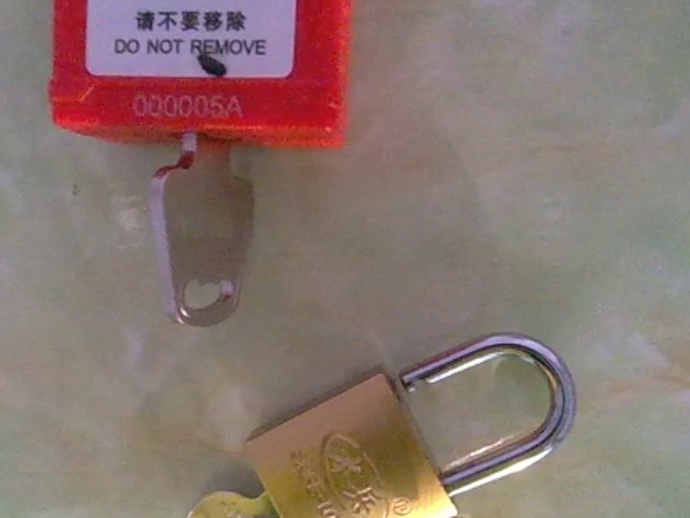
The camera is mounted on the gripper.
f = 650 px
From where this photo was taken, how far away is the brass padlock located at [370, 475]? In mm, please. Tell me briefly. The brass padlock located at [370, 475] is at a depth of 96 mm.
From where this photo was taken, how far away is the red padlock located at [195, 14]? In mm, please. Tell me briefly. The red padlock located at [195, 14] is at a depth of 82 mm.
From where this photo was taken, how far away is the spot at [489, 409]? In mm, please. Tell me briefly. The spot at [489, 409] is at a depth of 105 mm.
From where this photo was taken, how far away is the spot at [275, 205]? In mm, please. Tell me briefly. The spot at [275, 205] is at a depth of 105 mm.
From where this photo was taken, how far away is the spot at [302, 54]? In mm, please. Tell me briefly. The spot at [302, 54] is at a depth of 82 mm.
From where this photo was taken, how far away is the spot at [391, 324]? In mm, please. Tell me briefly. The spot at [391, 324] is at a depth of 105 mm.
